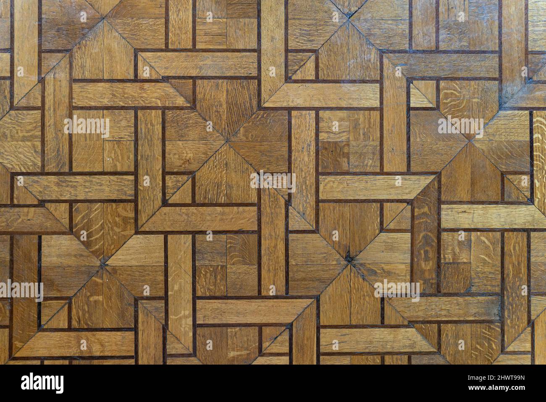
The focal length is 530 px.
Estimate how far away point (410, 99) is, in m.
1.359
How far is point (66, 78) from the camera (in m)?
1.341
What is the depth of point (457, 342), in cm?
136.0
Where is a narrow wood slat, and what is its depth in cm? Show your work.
Position in the image: (74, 345)
Opposite edges: (19, 350), (133, 342)
Apparent span = sqrt((133 - 19)^2 + (350 - 342)^2) = 114 px
True span: about 29.0 cm
Depth = focal length * true span / apparent span = 530 * 29.0 / 114 = 134.8 cm
